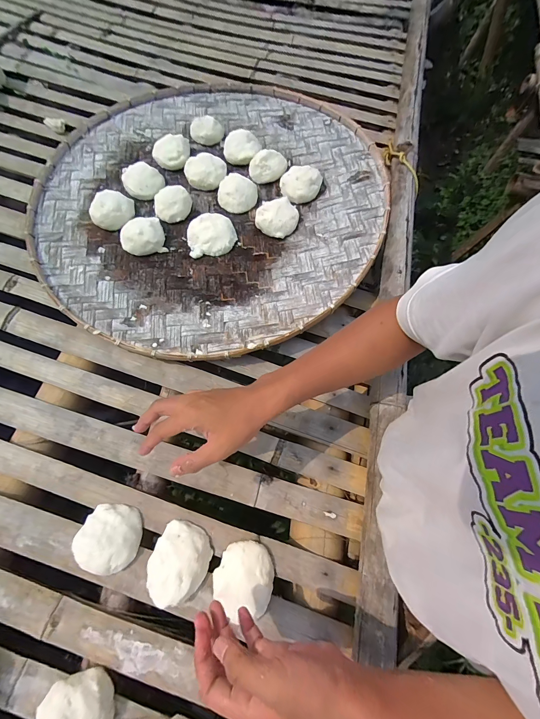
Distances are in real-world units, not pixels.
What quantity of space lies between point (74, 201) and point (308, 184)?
49.0cm

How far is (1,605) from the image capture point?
402 mm

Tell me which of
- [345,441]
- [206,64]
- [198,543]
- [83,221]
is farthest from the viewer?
[206,64]

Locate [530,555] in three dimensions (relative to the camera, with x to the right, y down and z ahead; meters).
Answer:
(0.142, 0.107, 0.165)

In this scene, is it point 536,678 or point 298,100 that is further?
point 298,100

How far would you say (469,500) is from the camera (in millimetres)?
207

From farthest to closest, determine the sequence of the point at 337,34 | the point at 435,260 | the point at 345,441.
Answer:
the point at 435,260 → the point at 337,34 → the point at 345,441

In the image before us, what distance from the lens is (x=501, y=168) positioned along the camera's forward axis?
4.401 feet

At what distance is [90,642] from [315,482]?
0.361m

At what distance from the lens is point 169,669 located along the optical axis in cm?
38.5

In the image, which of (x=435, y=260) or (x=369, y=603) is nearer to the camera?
(x=369, y=603)

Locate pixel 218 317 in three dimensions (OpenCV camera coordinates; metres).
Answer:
(-0.092, -0.075, 0.546)

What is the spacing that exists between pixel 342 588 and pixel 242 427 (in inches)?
11.61

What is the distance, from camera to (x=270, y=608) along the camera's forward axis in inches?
16.30

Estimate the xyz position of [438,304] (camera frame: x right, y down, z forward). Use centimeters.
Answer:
(15.3, -5.0, 27.5)

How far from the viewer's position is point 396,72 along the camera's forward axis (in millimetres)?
847

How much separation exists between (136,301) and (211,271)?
0.499 feet

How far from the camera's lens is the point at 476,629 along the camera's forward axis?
208 millimetres

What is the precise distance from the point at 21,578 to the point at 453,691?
523 millimetres

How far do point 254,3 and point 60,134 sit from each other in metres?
0.796

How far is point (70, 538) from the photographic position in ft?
1.405

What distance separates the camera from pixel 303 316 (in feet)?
1.751

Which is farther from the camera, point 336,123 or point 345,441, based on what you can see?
point 336,123
